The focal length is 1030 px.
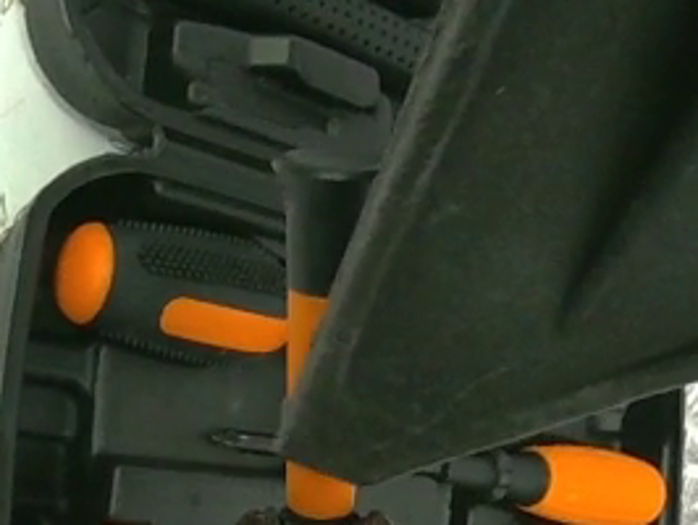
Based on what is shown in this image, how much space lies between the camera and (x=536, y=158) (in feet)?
0.338

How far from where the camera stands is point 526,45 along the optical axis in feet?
0.322

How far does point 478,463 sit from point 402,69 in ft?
0.388

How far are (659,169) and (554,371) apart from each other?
25mm

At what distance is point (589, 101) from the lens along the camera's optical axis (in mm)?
100

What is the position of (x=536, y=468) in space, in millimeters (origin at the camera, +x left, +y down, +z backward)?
(-59, 65, -320)

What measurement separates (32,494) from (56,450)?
0.51 inches

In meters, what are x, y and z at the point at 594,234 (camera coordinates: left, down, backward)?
(-0.025, -0.003, -0.106)

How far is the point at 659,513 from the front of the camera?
0.359 meters

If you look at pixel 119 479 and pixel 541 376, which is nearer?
pixel 541 376

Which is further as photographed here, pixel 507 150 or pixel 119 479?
pixel 119 479

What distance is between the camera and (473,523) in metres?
0.316

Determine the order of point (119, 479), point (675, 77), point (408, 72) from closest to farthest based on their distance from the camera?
1. point (675, 77)
2. point (119, 479)
3. point (408, 72)

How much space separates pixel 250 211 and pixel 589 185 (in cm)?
15.9

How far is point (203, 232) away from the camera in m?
0.245

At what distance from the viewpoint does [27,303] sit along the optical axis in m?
0.213

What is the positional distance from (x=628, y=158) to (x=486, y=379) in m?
0.029

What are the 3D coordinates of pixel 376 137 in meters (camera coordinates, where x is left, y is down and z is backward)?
(-0.008, -0.034, -0.298)

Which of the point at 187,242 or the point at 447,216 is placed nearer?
the point at 447,216

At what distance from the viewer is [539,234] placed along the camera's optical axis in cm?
10.6

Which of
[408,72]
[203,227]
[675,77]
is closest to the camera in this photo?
[675,77]

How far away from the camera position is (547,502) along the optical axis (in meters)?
0.321
